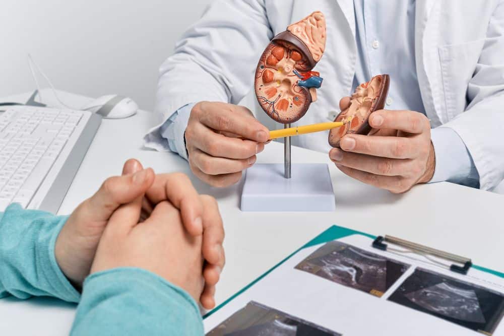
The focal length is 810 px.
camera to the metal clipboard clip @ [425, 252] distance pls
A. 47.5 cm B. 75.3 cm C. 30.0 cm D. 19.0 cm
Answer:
B.
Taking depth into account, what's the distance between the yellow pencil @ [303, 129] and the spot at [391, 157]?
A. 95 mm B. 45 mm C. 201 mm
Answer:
A.
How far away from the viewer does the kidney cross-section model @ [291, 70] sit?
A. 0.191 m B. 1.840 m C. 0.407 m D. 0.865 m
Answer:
D.
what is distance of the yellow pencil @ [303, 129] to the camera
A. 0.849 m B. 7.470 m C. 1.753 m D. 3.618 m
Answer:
A.
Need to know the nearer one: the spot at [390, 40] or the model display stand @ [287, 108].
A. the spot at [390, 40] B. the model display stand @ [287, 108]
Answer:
B.
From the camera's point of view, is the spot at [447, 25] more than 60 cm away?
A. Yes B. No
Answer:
A.
